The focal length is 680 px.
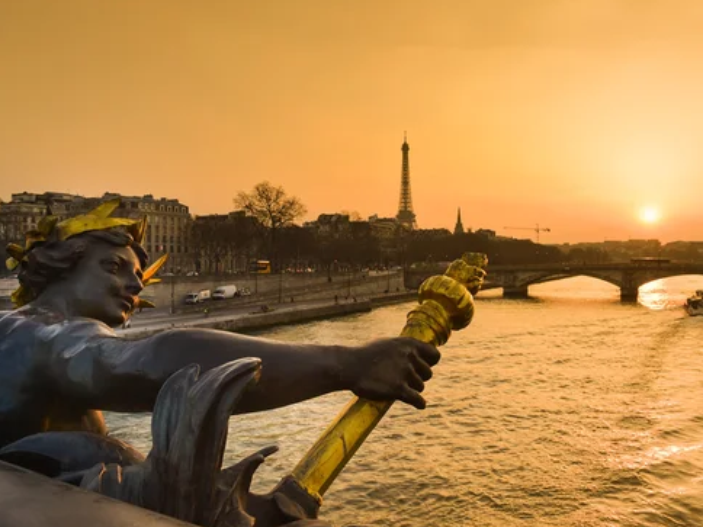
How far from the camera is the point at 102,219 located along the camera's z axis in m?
2.05

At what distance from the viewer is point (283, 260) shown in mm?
56818

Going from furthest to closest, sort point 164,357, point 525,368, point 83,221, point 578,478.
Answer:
point 525,368 > point 578,478 > point 83,221 > point 164,357

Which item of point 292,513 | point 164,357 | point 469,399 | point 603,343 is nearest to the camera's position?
point 164,357

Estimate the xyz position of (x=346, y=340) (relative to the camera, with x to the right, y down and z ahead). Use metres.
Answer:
(-0.19, 2.99, 26.49)

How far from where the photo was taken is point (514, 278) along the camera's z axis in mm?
58136

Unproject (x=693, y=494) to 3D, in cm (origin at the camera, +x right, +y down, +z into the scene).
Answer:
(488, 329, 958)

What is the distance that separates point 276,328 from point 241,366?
2998 centimetres

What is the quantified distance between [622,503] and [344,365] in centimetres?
902

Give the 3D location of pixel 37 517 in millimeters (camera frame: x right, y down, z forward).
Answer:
(-530, 429, 1167)

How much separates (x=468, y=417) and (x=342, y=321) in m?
21.8

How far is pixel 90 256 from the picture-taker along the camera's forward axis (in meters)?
2.03

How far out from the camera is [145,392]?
1.37 meters

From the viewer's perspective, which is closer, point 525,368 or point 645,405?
point 645,405

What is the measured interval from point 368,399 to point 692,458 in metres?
11.8

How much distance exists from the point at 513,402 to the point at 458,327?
13989mm

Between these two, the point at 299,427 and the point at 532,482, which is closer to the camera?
the point at 532,482

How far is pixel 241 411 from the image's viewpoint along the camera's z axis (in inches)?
54.5

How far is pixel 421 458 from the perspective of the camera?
11033mm

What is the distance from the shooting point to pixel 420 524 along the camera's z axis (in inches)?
328

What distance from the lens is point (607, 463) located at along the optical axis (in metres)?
10.9

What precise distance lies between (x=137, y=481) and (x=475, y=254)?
1.29 meters

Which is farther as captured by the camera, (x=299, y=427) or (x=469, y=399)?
(x=469, y=399)
